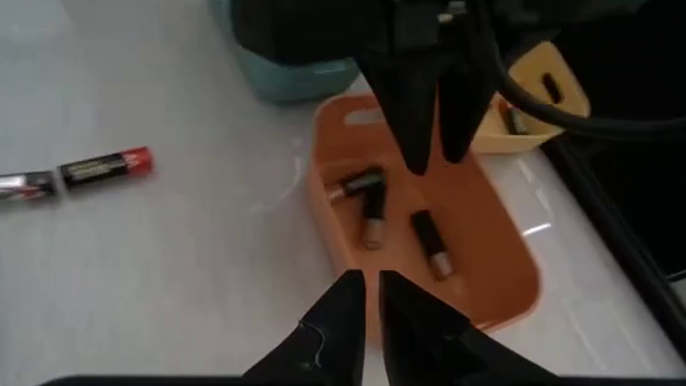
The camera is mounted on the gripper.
(1) Which way should a virtual pan shift the view, right or left, so that the dark battery at (31,185) drifts toward the centre?
Solution: Left.
(2) Say the red-ended battery at (128,162) is blown leftward. Does it drift toward the middle or the edge of the image?
Solution: The edge.
